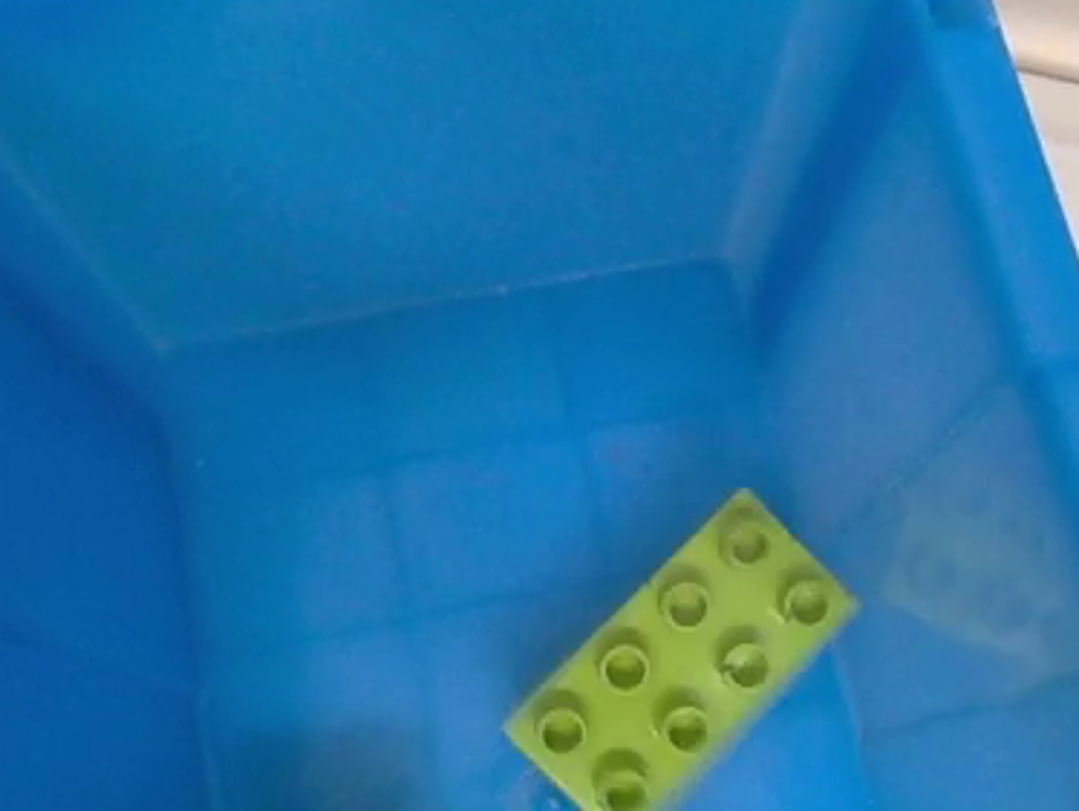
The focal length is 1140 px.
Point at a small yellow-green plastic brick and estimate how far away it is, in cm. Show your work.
Location: (696, 656)
Edge pixels: (565, 789), (806, 548)
Size in the image = √((806 − 565)² + (789 − 548)²) = 341 px
Physical size ≈ 6.4 cm
Depth = focal length × physical size ÷ size in the image = 1140 × 6.4 ÷ 341 = 21.4 cm
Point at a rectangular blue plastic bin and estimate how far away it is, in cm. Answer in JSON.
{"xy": [287, 261], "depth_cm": 21.3}
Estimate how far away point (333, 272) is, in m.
0.220
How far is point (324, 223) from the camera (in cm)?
20.4
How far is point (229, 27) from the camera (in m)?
0.156
